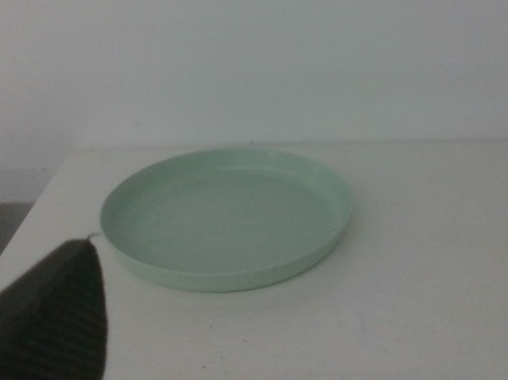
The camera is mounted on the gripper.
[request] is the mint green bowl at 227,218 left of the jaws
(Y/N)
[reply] Y
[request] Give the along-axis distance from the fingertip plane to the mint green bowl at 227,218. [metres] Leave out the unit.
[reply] 0.365
